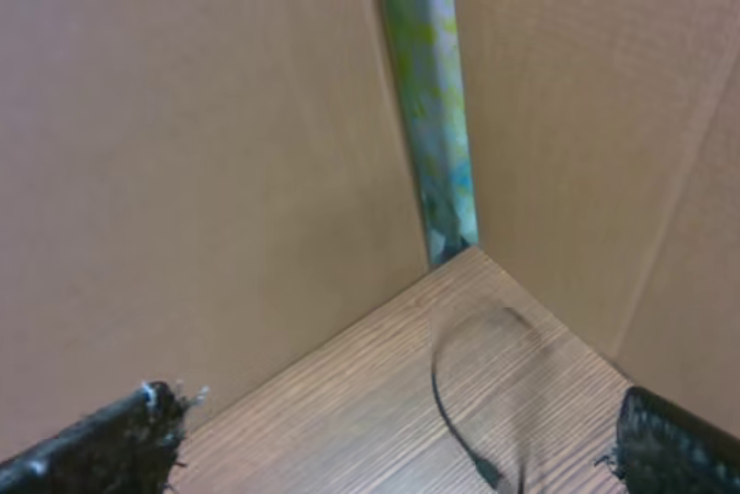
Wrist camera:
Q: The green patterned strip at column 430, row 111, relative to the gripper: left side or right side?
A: Right
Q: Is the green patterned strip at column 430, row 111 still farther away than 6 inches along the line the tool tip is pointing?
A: Yes
